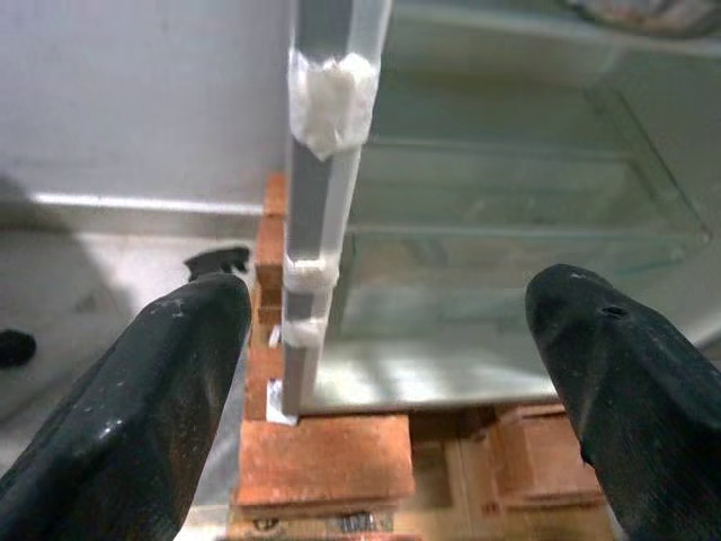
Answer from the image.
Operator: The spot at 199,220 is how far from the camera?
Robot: 86.3 cm
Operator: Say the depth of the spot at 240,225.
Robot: 88.2 cm
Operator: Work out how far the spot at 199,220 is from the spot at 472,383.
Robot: 58.3 cm
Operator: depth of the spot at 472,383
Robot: 56.2 cm
